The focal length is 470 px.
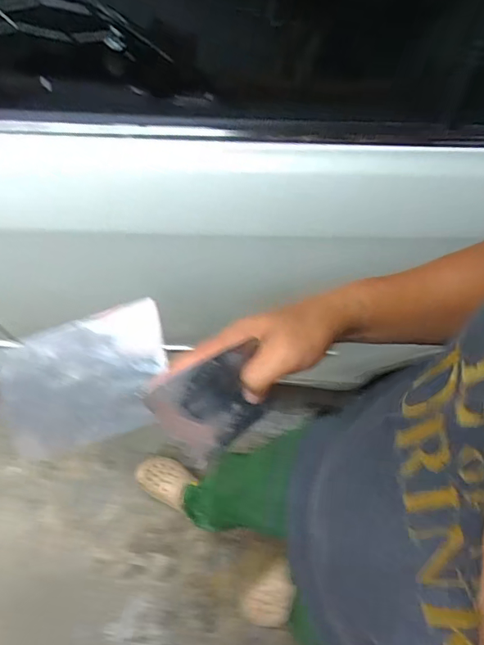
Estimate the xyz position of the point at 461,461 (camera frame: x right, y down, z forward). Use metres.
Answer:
(0.128, 0.081, 0.275)

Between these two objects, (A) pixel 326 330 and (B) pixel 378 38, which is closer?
(A) pixel 326 330

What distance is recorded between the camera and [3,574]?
1.274 meters

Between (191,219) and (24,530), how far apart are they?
1.121m

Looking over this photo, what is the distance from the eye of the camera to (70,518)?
4.395 ft

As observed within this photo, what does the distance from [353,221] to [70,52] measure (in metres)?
0.710

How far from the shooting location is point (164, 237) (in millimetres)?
725

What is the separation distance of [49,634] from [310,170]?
52.23 inches

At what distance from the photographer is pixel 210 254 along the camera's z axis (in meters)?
0.753

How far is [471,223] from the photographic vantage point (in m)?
0.710

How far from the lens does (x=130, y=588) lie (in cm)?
127.3

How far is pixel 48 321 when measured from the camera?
3.001 ft

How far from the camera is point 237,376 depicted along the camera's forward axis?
380 mm

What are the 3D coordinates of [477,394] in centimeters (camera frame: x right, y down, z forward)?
(13.8, 4.2, 27.7)

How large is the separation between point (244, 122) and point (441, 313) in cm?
38.3

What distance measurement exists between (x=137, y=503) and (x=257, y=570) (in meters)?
0.396

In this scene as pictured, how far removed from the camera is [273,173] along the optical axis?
661mm

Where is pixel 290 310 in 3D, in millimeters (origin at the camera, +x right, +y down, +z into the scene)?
(39, -9, 385)

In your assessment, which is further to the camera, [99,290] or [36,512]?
[36,512]

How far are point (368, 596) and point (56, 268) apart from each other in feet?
2.217

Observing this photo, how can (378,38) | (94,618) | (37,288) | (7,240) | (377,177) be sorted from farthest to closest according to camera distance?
(94,618), (378,38), (37,288), (7,240), (377,177)

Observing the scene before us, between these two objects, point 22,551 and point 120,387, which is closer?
point 120,387

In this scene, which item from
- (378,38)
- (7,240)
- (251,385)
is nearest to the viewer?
(251,385)
